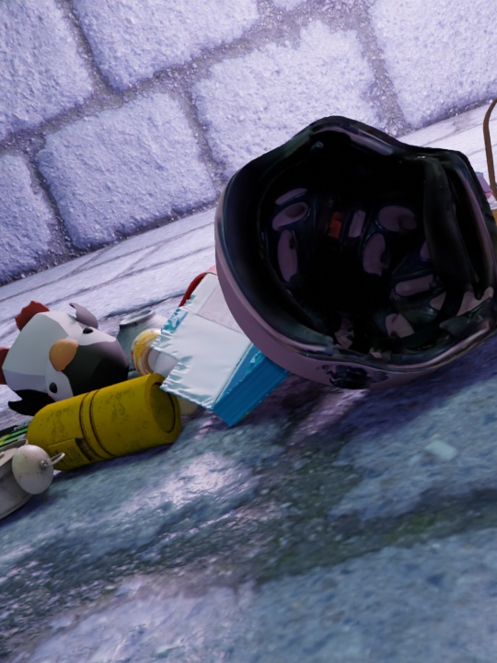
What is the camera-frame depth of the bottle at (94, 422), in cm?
83.5
